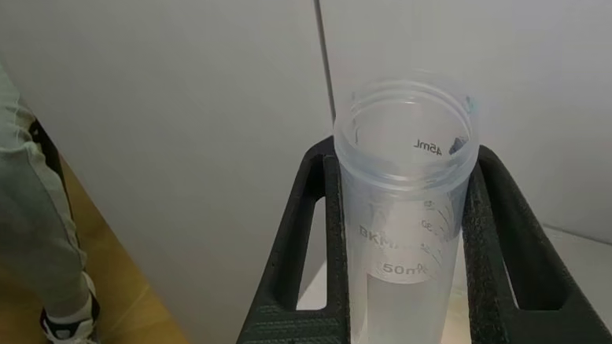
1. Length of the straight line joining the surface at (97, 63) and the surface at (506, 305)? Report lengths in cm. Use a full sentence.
distance from the surface at (97, 63) to the surface at (506, 305) is roughly 53.1 centimetres
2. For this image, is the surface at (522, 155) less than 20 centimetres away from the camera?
no
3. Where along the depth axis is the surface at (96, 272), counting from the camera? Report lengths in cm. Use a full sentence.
The distance from the camera to the surface at (96, 272) is 136.4 centimetres.
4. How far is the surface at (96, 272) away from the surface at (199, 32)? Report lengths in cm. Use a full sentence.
The segment joining the surface at (96, 272) and the surface at (199, 32) has a length of 111.4 centimetres.
